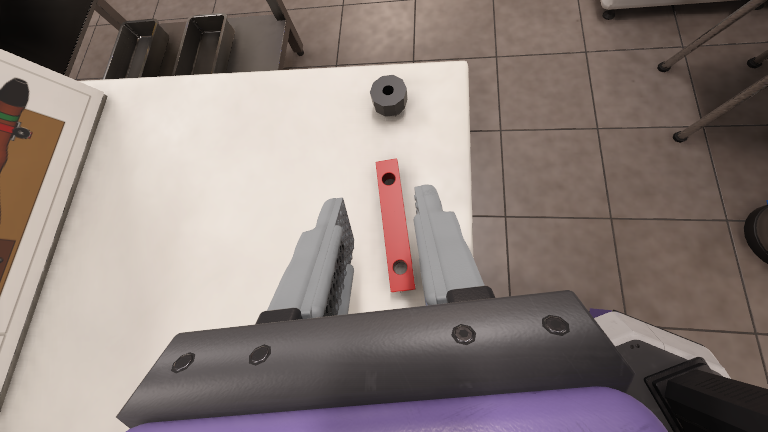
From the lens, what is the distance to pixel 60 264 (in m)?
0.233

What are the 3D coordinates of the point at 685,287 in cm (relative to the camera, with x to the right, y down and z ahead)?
(90.6, 21.5, 86.8)

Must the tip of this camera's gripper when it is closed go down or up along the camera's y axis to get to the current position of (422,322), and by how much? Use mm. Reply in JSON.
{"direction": "down", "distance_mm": 24}

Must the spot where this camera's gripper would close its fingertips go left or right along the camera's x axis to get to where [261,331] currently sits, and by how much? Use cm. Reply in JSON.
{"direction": "left", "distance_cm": 2.8}

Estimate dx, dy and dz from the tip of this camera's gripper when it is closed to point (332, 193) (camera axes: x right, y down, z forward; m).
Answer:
(-0.038, -0.016, 0.066)

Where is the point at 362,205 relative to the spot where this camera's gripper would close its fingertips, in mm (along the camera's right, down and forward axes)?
(-15, -7, 60)

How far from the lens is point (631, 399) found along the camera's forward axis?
4.4cm

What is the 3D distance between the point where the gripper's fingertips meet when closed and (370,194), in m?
0.064

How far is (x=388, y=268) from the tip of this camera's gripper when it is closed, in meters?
0.049

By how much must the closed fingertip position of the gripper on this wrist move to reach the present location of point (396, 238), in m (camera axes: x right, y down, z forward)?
(0.009, 0.016, 0.038)

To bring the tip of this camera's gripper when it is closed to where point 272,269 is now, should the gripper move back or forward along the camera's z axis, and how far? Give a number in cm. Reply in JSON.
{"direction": "forward", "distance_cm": 5.6}

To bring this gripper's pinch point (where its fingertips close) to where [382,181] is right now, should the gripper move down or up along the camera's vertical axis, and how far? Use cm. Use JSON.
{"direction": "up", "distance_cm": 2.4}

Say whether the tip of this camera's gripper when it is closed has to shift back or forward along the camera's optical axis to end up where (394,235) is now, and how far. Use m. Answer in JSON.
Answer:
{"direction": "forward", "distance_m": 0.039}

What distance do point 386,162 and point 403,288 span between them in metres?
0.088

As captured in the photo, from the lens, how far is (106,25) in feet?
4.890

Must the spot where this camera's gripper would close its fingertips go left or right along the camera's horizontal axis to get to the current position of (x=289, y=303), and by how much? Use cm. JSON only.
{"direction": "left", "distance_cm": 2.8}

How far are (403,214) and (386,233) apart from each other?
17 millimetres

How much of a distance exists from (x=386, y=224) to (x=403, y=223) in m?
0.011

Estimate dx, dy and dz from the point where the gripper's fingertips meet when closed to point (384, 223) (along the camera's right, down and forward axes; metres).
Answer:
(0.001, 0.006, 0.042)

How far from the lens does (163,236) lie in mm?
228
